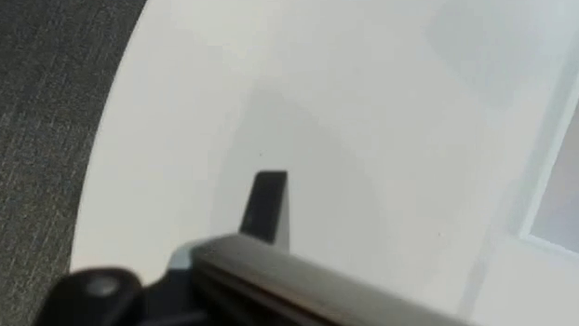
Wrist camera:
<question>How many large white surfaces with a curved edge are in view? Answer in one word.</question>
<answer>One</answer>
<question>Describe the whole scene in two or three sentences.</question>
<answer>A smooth white surface with a curved left edge fills most of the view, with dark grey textured flooring visible beyond it. Blurry black and grey parts of the gripper rise from the bottom edge. At the right side, part of a pale-bordered flat grey area can be seen.</answer>
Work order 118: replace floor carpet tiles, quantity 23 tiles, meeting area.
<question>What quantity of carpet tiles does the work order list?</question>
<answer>The work order lists 23 tiles.</answer>
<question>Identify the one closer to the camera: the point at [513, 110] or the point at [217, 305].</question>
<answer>The point at [217, 305] is closest.</answer>
